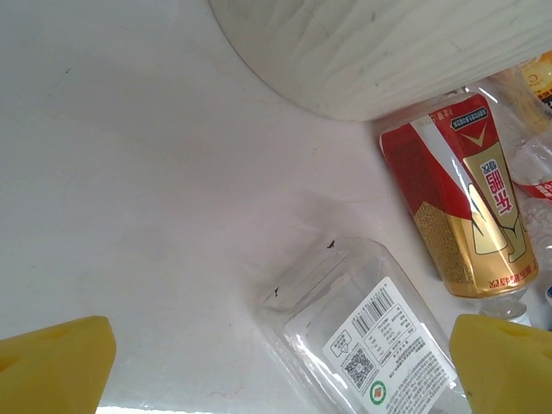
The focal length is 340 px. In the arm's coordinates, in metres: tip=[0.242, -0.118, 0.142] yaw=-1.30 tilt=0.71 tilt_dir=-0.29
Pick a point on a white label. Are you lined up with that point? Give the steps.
White label: pixel (388, 358)
Going straight down, the gripper lands at: (198, 290)
Error right in the image ≈ 0.102 m
Error up in the image ≈ -0.041 m
Image right, in the arm's axes = (cos(yaw), sin(yaw)) = (cos(-1.30), sin(-1.30)) = (0.267, -0.964)
Image up, in the arm's axes = (-sin(yaw), cos(yaw)) = (0.964, 0.267)
Move = error right × image right + error up × image up = 0.102 × (0.267, -0.964) + (-0.041) × (0.964, 0.267) = (-0.012, -0.109) m
Target = tip + move = (0.242, -0.118) + (-0.012, -0.109) = (0.230, -0.227) m
Distance to move = √((-0.012)² + (-0.109)²) = 0.110 m
Lined up (within 0.02 m)? 0.110 ≥ 0.02, so no
